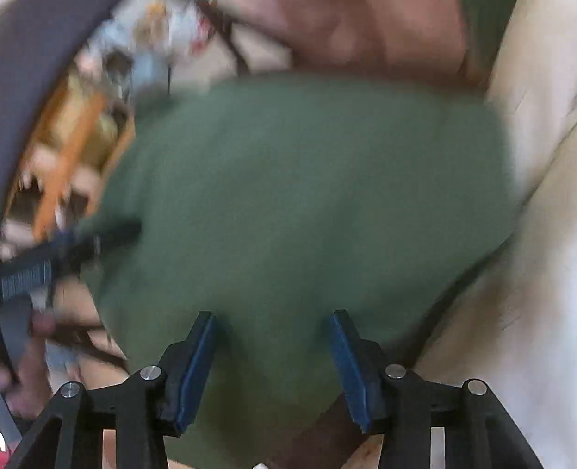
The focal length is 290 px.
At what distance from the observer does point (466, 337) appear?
118 mm

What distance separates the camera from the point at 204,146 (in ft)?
0.630

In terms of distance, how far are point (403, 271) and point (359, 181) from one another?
0.172 ft

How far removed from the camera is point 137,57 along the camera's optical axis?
128.9 cm

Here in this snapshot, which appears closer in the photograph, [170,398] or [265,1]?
[170,398]

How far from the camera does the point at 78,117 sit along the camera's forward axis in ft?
3.316

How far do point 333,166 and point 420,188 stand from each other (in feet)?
0.160

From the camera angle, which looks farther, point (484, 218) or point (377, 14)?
point (377, 14)

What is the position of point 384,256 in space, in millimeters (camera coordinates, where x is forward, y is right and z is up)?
(125, 44, -10)

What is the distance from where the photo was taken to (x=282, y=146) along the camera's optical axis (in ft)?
0.561

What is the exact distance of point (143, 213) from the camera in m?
0.191

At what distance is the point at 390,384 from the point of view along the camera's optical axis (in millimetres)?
70

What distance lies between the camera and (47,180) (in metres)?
0.996

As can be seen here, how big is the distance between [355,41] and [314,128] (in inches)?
12.63

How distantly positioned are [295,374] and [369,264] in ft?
0.201

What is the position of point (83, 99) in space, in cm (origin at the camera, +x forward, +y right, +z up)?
(102.3, -100.1, 69.0)

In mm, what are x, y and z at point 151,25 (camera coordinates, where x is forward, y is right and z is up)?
(1176, -769, 1227)

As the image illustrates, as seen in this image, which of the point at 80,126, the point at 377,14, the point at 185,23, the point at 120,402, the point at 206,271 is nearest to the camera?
the point at 120,402

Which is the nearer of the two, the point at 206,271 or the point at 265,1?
the point at 206,271

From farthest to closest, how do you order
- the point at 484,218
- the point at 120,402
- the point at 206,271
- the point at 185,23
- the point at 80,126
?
the point at 185,23
the point at 80,126
the point at 206,271
the point at 484,218
the point at 120,402

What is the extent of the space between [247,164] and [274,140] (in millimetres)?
23

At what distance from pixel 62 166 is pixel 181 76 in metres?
0.759

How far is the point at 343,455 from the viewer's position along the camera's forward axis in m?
0.145
